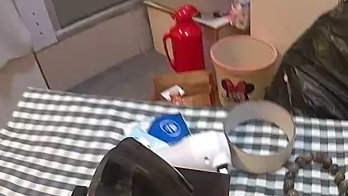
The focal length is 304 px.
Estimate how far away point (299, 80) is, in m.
0.744
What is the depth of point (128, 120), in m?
0.394
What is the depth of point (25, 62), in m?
1.230
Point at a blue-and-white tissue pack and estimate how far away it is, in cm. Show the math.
Location: (167, 127)
Opposite edges: (152, 137), (184, 120)
Size in pixels = √((184 − 152)² + (137 − 120)²) = 36 px
Real size ≈ 4.3 cm
Depth = focal length × real size ÷ size in pixels = 304 × 4.3 ÷ 36 = 36.3 cm
